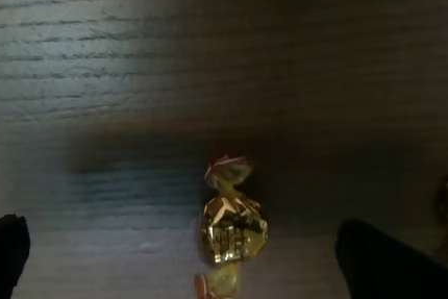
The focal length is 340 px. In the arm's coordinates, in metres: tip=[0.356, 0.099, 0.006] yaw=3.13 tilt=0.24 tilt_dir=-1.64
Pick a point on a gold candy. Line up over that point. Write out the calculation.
Gold candy: pixel (231, 221)
Where the gripper would land: (186, 187)
Error right in the image ≈ 0.014 m
Error up in the image ≈ -0.005 m
Image right, in the arm's axes = (cos(yaw), sin(yaw)) = (cos(3.13), sin(3.13)) = (-1.000, 0.012)
Image up, in the arm's axes = (-sin(yaw), cos(yaw)) = (-0.012, -1.000)
Move = error right · image right + error up · image up = 0.014 · (-1.000, 0.012) + (-0.005) · (-0.012, -1.000) = (-0.014, 0.005) m
New position = tip + move = (0.356, 0.099) + (-0.014, 0.005) = (0.342, 0.104) m
Distance to move = √((-0.014)² + 0.005²) = 0.015 m
Already lined up (within 0.02 m)? 0.015 < 0.02, so yes
